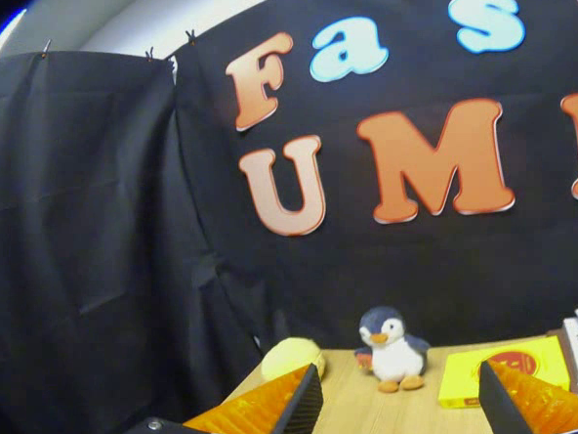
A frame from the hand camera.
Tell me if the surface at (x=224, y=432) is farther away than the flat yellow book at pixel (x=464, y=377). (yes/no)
no

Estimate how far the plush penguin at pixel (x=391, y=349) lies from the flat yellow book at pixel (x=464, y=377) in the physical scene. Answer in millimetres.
It's about 175 millimetres.

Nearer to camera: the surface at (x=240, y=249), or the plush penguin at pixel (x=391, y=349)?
The plush penguin at pixel (x=391, y=349) is closest.

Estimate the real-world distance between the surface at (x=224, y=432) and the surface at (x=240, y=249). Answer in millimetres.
Close to 1080 millimetres.

